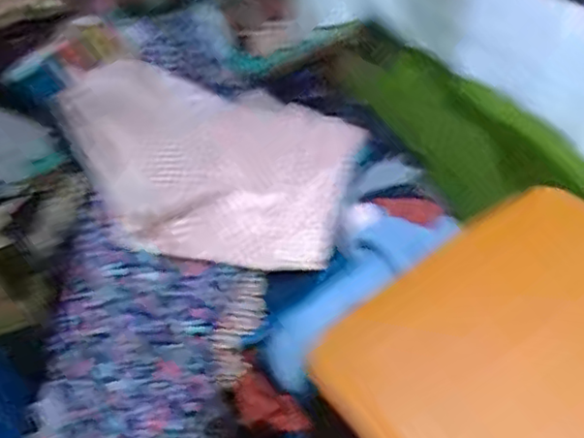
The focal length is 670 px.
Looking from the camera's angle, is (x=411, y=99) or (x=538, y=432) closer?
(x=538, y=432)

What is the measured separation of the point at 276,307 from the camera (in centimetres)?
102.8

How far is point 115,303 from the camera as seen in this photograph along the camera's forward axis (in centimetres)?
114.6

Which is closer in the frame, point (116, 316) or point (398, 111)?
point (116, 316)

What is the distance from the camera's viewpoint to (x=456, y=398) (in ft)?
2.567

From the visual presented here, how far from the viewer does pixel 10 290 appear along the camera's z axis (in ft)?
4.697

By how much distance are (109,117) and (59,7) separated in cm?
23.6

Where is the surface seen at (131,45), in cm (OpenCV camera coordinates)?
(-29.1, -31.4, 119.9)

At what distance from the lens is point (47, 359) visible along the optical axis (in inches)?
49.95

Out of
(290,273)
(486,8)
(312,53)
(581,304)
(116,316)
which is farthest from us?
(486,8)

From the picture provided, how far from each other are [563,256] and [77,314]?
82.0 centimetres

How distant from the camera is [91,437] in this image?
1249mm

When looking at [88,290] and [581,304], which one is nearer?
[581,304]

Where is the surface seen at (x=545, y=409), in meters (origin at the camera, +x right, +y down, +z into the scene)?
(0.294, 0.221, 0.774)

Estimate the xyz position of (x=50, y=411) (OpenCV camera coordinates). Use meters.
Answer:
(-0.479, 0.382, 1.316)

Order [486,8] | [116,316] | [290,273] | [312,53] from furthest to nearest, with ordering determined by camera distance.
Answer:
[486,8] > [312,53] > [116,316] > [290,273]

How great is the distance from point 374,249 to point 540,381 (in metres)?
0.303

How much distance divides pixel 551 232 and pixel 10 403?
1.151m

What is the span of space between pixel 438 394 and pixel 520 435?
10.6cm

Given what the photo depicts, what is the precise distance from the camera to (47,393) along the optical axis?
129.4cm

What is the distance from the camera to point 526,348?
0.764 meters

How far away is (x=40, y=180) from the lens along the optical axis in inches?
47.16

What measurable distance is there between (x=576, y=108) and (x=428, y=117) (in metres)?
0.318
